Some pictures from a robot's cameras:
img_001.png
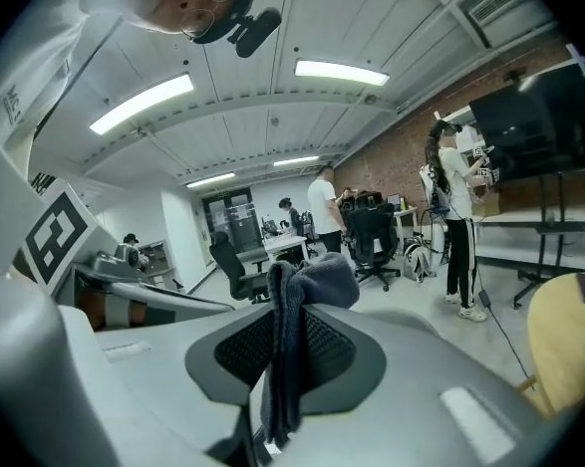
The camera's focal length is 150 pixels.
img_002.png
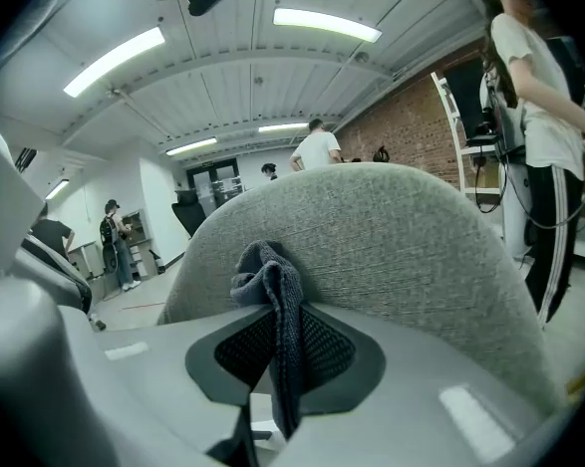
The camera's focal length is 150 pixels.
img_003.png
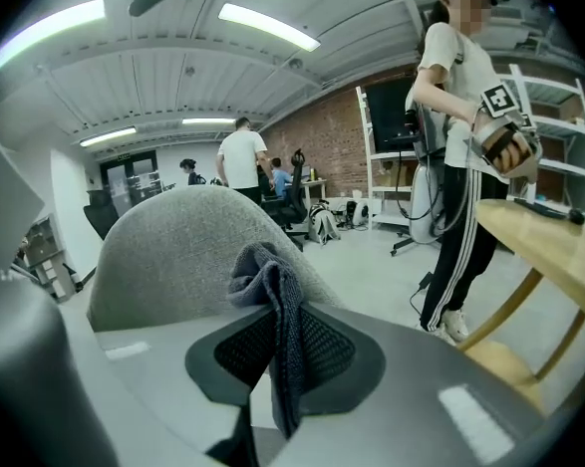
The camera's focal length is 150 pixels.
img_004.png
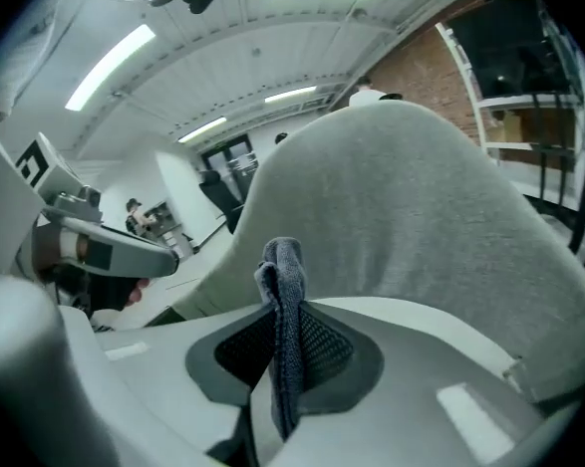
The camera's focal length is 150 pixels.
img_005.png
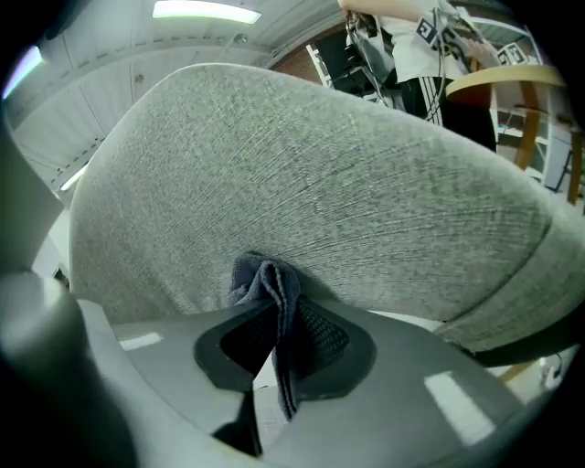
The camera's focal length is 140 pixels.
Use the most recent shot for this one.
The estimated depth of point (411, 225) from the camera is 0.06 m.
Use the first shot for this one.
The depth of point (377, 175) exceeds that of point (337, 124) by 0.58 m.
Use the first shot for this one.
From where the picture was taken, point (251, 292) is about 1.43 m away.
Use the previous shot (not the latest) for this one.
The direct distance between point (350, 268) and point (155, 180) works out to 3.74 m.
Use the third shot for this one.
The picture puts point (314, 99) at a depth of 2.44 m.
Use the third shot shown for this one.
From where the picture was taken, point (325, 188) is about 3.11 m away.
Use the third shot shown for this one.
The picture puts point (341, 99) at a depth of 2.13 m.
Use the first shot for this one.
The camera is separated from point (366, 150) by 3.35 m.
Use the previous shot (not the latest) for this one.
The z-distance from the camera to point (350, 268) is 0.21 m.
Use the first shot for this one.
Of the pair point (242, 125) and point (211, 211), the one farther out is point (211, 211).
